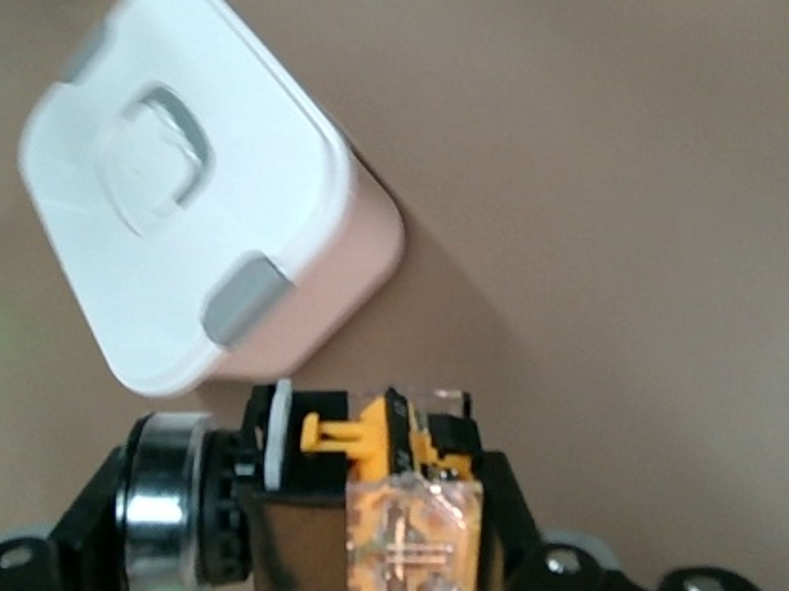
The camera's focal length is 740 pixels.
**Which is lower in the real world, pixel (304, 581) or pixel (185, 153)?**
Pixel (185, 153)

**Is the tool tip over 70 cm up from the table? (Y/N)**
N

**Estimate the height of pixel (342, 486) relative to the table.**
40.9 cm

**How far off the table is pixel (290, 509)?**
41.3 cm

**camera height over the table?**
52.2 cm

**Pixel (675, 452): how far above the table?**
0.0 cm

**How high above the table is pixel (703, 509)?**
0.0 cm

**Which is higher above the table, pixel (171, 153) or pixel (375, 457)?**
Pixel (375, 457)

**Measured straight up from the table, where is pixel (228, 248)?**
15.3 cm

